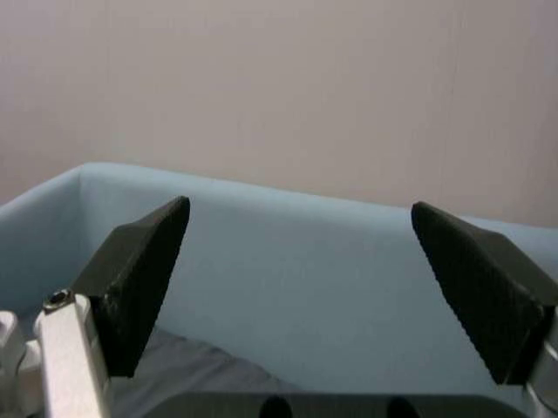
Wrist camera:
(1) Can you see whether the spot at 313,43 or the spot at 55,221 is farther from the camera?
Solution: spot at 55,221
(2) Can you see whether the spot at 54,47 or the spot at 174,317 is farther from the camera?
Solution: spot at 54,47
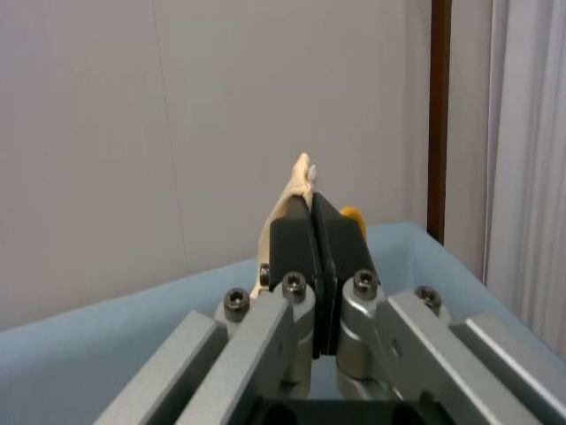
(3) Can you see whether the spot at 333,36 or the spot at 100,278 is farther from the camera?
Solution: spot at 333,36
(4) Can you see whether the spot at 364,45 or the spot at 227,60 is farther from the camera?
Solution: spot at 364,45
